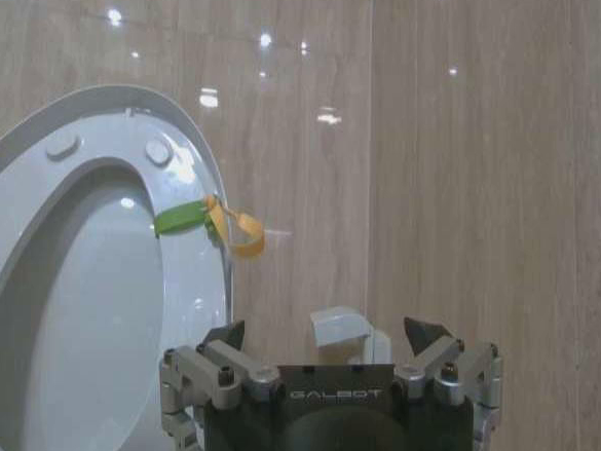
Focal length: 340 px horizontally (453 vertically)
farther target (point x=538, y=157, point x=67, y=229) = point x=67, y=229
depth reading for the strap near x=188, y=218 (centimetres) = 44.7
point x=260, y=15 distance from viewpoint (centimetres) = 81.8
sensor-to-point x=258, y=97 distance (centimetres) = 79.6
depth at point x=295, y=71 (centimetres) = 81.2
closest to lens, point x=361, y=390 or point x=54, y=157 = point x=361, y=390
